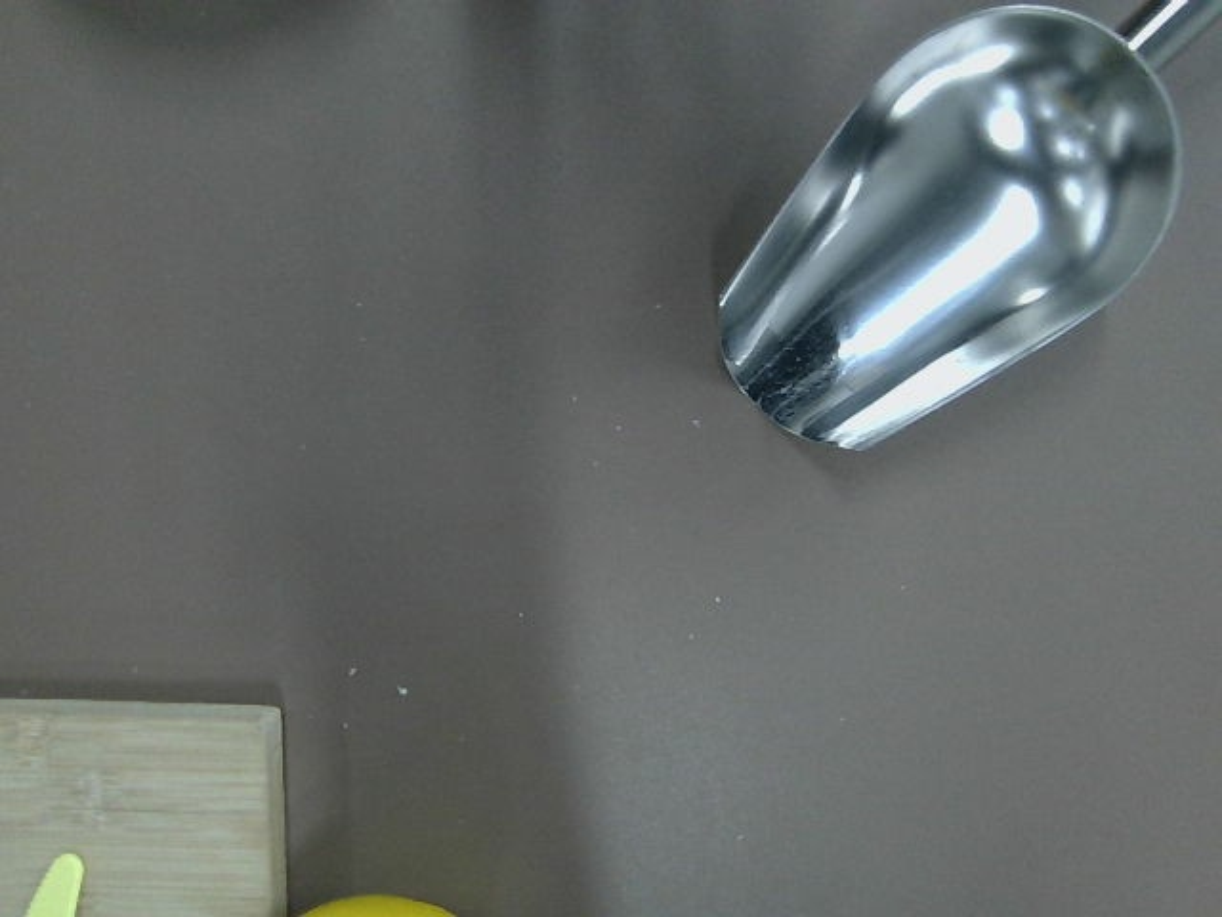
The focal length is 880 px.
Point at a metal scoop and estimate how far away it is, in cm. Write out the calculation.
Pixel: (995, 190)
Opposite edges: (864, 101), (1107, 300)
Span in the image = √((1107 − 864)² + (300 − 101)²) = 314 px
True span ≈ 9.8 cm
Distance = focal length × true span ÷ span in the image = 880 × 9.8 ÷ 314 = 27.5 cm
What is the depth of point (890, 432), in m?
0.293
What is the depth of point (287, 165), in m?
0.308
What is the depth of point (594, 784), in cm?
31.5
